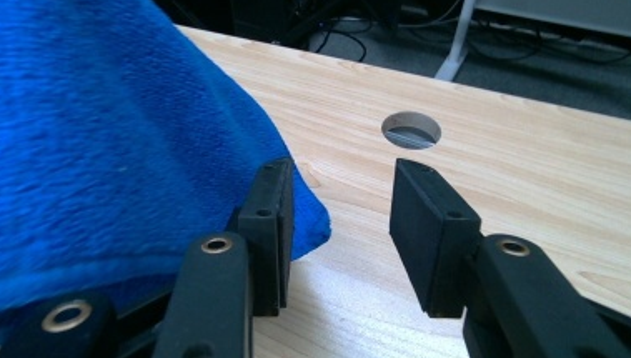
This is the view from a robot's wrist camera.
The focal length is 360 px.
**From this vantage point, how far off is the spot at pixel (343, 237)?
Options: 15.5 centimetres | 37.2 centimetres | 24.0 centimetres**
24.0 centimetres

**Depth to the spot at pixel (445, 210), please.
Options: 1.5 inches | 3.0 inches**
3.0 inches

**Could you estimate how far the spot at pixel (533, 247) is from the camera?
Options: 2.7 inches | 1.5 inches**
2.7 inches

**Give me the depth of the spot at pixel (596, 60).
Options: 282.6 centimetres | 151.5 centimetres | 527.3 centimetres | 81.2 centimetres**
151.5 centimetres

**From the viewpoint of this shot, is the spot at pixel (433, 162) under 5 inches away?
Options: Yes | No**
No

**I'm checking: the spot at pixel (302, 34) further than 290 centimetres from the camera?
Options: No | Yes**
No

